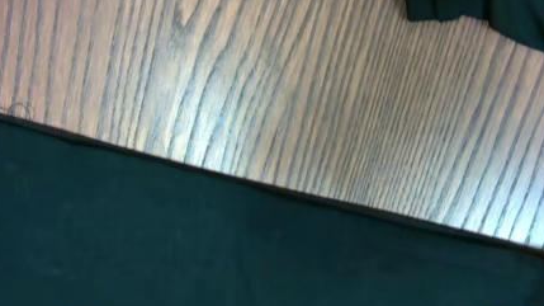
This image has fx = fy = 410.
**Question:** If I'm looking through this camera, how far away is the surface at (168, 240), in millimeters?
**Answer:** 240 mm.

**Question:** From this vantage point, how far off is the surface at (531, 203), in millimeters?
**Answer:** 221 mm.

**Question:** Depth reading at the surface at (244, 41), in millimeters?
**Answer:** 222 mm.

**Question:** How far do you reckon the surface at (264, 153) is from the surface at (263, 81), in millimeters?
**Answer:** 38 mm.

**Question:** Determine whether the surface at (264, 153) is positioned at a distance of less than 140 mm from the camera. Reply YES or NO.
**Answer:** NO.

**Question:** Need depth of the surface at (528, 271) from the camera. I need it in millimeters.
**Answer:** 226 mm.

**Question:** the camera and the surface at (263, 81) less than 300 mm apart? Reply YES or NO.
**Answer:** YES.

